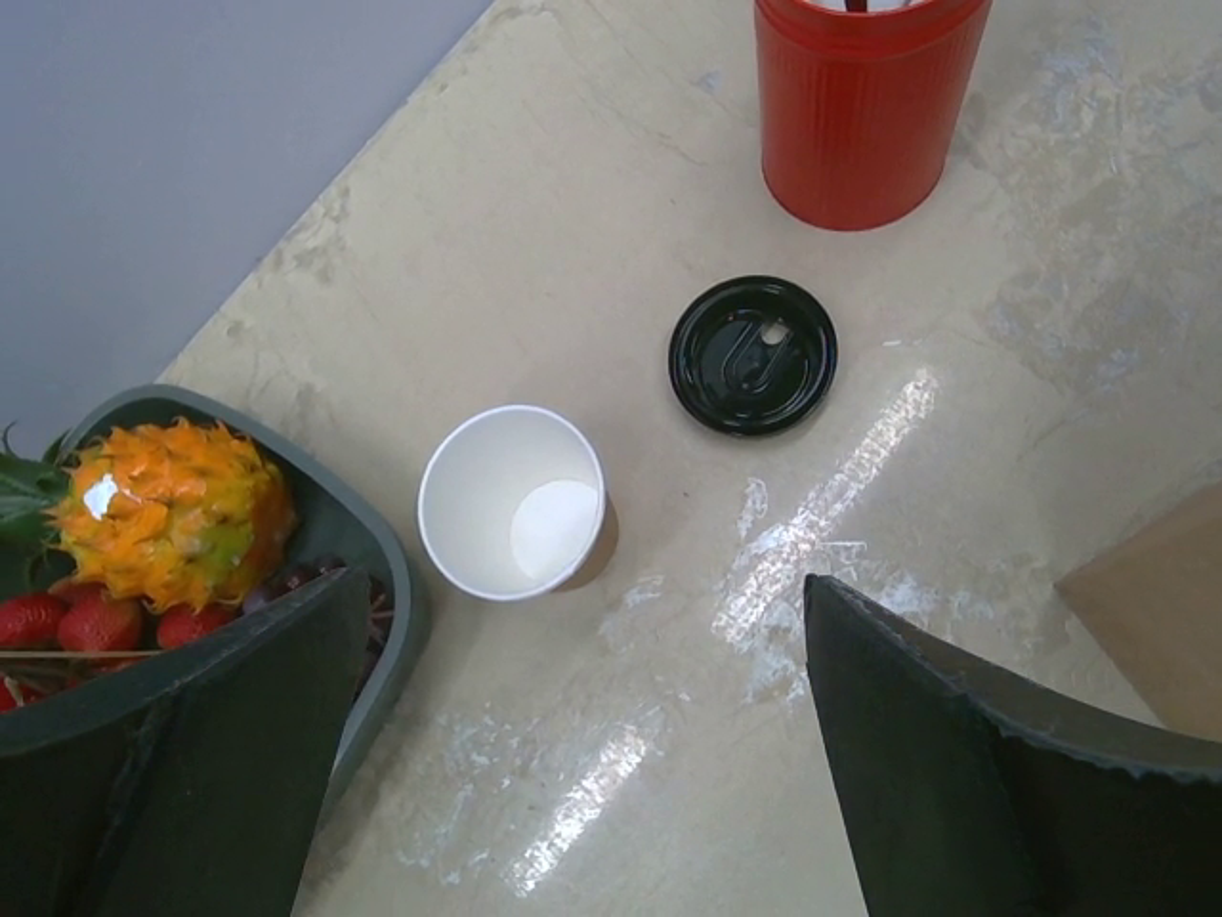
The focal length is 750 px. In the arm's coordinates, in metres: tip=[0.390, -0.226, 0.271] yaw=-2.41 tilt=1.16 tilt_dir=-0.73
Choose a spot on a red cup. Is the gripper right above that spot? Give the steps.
Red cup: pixel (863, 90)
Where the gripper would land: (723, 654)
Offset right in the image ≈ 0.085 m
Offset up in the image ≈ 0.233 m
Image right, in the arm's axes = (cos(yaw), sin(yaw)) = (cos(-2.41), sin(-2.41)) = (-0.744, -0.668)
Image up, in the arm's axes = (-sin(yaw), cos(yaw)) = (0.668, -0.744)
Move = offset right × image right + offset up × image up = 0.085 × (-0.744, -0.668) + 0.233 × (0.668, -0.744) = (0.092, -0.230) m
Target = tip + move = (0.390, -0.226) + (0.092, -0.230) = (0.482, -0.456) m
Length of the move = √(0.092² + (-0.230)²) = 0.248 m
Lined up (within 0.02 m)? 0.248 ≥ 0.02, so no
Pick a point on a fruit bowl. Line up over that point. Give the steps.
Fruit bowl: pixel (325, 520)
Where the gripper would land: (723, 654)
Offset right in the image ≈ -0.233 m
Offset up in the image ≈ 0.080 m
Image right, in the arm's axes = (cos(yaw), sin(yaw)) = (cos(-2.41), sin(-2.41)) = (-0.744, -0.668)
Image up, in the arm's axes = (-sin(yaw), cos(yaw)) = (0.668, -0.744)
Move = offset right × image right + offset up × image up = -0.233 × (-0.744, -0.668) + 0.080 × (0.668, -0.744) = (0.227, 0.096) m
Target = tip + move = (0.390, -0.226) + (0.227, 0.096) = (0.617, -0.130) m
Length of the move = √(0.227² + 0.096²) = 0.246 m
Already lined up (within 0.02 m)? 0.246 ≥ 0.02, so no
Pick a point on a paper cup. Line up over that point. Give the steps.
Paper cup: pixel (516, 514)
Where the gripper would land: (723, 654)
Offset right in the image ≈ -0.112 m
Offset up in the image ≈ 0.078 m
Image right, in the arm's axes = (cos(yaw), sin(yaw)) = (cos(-2.41), sin(-2.41)) = (-0.744, -0.668)
Image up, in the arm's axes = (-sin(yaw), cos(yaw)) = (0.668, -0.744)
Move = offset right × image right + offset up × image up = -0.112 × (-0.744, -0.668) + 0.078 × (0.668, -0.744) = (0.135, 0.017) m
Target = tip + move = (0.390, -0.226) + (0.135, 0.017) = (0.525, -0.209) m
Length of the move = √(0.135² + 0.017²) = 0.136 m
Already lined up (within 0.02 m)? 0.136 ≥ 0.02, so no
